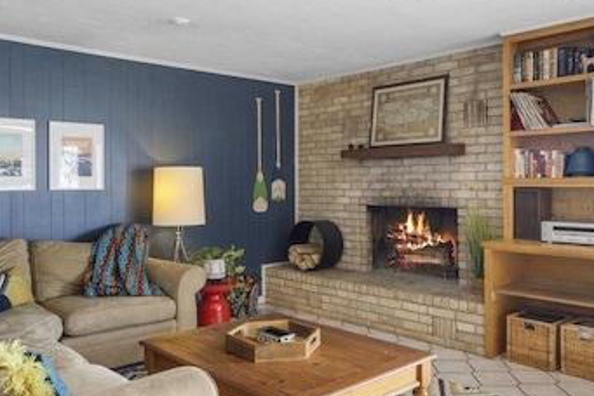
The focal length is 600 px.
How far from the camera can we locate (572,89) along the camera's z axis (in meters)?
4.30

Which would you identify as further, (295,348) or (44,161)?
(44,161)

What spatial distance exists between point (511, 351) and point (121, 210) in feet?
10.5

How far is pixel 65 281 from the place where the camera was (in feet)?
13.6

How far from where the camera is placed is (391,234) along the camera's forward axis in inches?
225

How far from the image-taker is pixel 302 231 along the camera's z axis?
5.99 metres

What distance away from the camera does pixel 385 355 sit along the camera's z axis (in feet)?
9.15

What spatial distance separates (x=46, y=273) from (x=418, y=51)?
335cm

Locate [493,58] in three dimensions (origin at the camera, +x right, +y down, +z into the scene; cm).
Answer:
(149, -104, 470)

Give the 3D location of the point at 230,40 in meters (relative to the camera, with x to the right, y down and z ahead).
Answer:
(-0.50, -1.15, 4.52)

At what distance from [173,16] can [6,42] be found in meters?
1.38

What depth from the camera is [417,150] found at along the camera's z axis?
505 centimetres

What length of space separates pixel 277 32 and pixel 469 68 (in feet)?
5.25

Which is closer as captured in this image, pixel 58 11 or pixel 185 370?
pixel 185 370

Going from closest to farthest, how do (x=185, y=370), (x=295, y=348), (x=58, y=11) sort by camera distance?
(x=185, y=370), (x=295, y=348), (x=58, y=11)

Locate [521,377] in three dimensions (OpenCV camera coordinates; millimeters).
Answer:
(1407, 1131, 3714)

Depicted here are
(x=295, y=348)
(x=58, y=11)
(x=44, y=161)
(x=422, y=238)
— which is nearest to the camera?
(x=295, y=348)

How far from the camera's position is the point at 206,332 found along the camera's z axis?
316cm

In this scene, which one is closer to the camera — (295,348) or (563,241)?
(295,348)

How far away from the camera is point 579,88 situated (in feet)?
14.0

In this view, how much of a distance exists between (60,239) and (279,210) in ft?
7.64

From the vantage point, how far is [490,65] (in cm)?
472

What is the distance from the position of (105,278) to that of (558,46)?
3545mm
